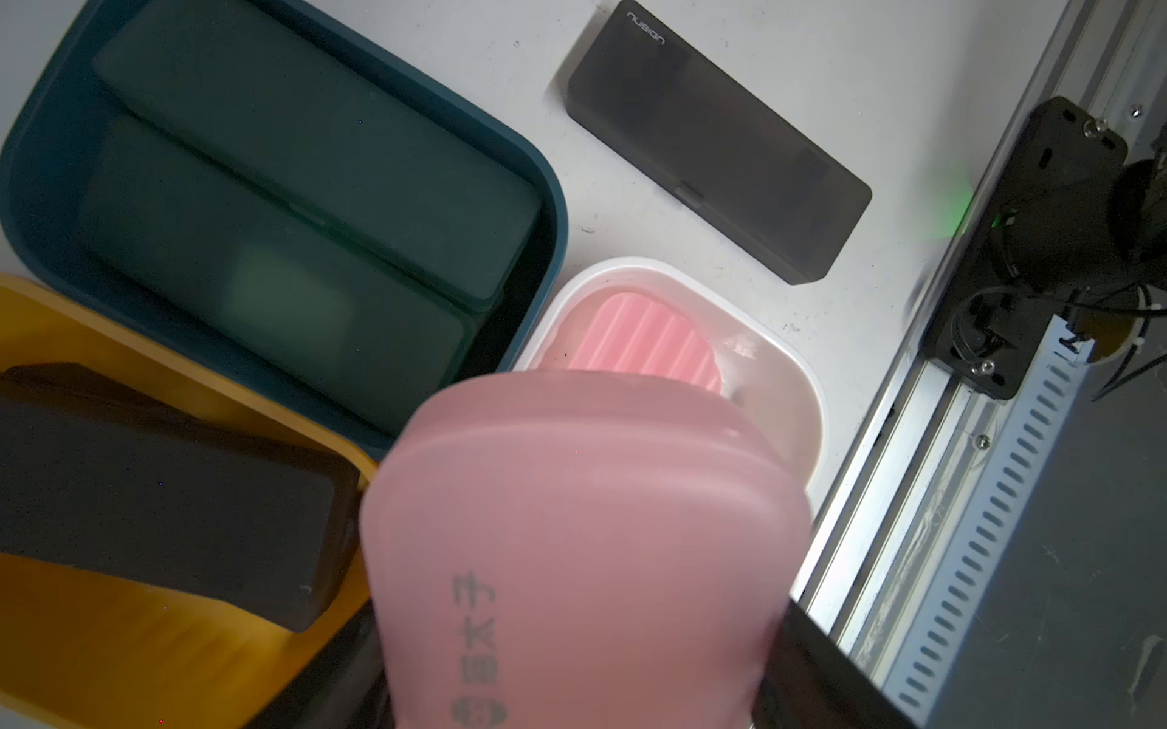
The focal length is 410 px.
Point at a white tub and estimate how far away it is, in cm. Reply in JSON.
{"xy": [802, 404], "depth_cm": 22.2}
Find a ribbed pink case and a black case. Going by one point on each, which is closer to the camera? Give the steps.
Ribbed pink case: at (637, 340), depth ≈ 22.6 cm
Black case: at (721, 138), depth ≈ 25.2 cm
Comparison: 22.6 < 25.2
Answer: ribbed pink case
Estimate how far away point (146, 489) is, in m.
0.190
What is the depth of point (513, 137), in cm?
20.0
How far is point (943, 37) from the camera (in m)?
0.292
